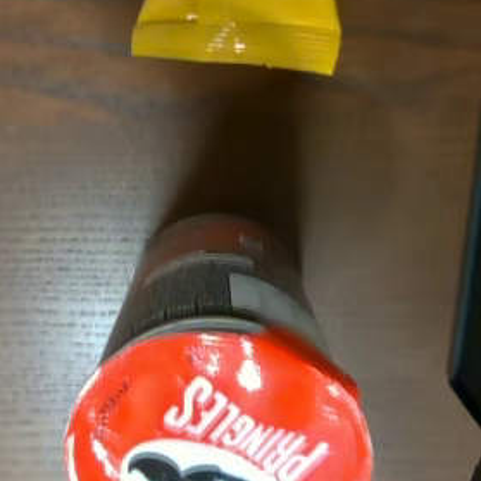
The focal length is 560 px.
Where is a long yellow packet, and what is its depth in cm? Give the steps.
Pixel: (233, 11)
Edge pixels: (144, 0), (337, 18)
Size in pixels = √((337 - 144)² + (18 - 0)²) = 194 px
Actual size ≈ 6.0 cm
Depth = focal length · actual size / size in pixels = 560 · 6.0 / 194 = 17.3 cm
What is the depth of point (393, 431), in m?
0.243
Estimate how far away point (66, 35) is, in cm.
19.2
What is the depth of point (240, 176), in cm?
20.7
